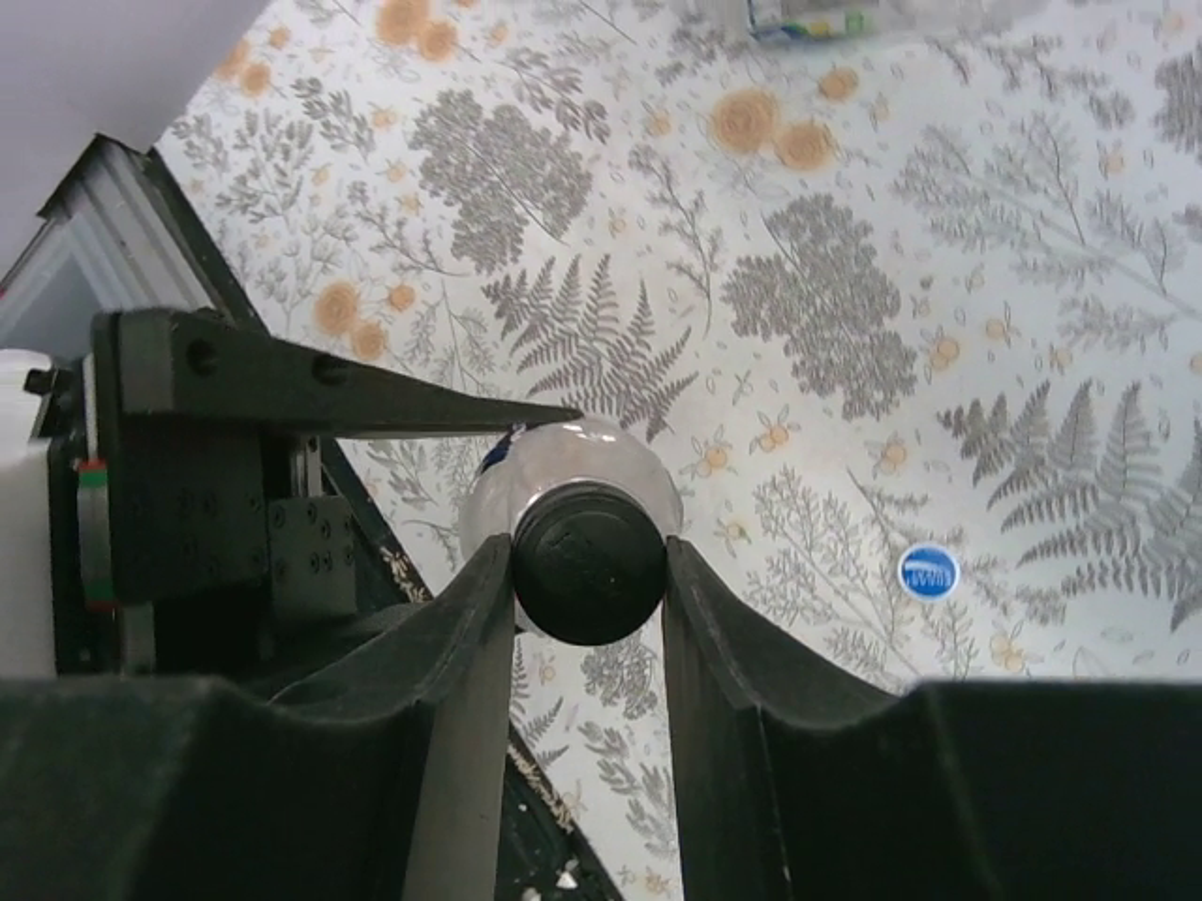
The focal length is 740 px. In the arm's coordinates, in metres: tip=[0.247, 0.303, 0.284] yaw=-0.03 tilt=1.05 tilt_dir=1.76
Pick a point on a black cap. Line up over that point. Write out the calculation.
Black cap: at (590, 558)
Where the gripper would land: (594, 553)
Offset right in the image: about 0.004 m
Offset up in the image: about -0.001 m
Image right, in the arm's axes = (cos(yaw), sin(yaw)) = (cos(-0.03), sin(-0.03)) = (1.000, -0.030)
Image up, in the arm's axes = (-sin(yaw), cos(yaw)) = (0.030, 1.000)
Move = offset right * image right + offset up * image up = 0.004 * (1.000, -0.030) + (-0.001) * (0.030, 1.000) = (0.004, -0.001) m
Goal = tip + move = (0.247, 0.303) + (0.004, -0.001) = (0.251, 0.302) m
Length of the move = sqrt(0.004^2 + (-0.001)^2) = 0.004 m
Lined up already (within 0.02 m)? 0.004 < 0.02, so yes
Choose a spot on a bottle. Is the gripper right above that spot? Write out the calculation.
Bottle: at (586, 498)
Where the gripper would land: (594, 553)
Offset right in the image: about 0.003 m
Offset up in the image: about 0.011 m
Image right, in the arm's axes = (cos(yaw), sin(yaw)) = (cos(-0.03), sin(-0.03)) = (1.000, -0.030)
Image up, in the arm's axes = (-sin(yaw), cos(yaw)) = (0.030, 1.000)
Move = offset right * image right + offset up * image up = 0.003 * (1.000, -0.030) + 0.011 * (0.030, 1.000) = (0.003, 0.011) m
Goal = tip + move = (0.247, 0.303) + (0.003, 0.011) = (0.250, 0.314) m
Length of the move = sqrt(0.003^2 + 0.011^2) = 0.011 m
Lined up (within 0.02 m)? 0.011 < 0.02, so yes
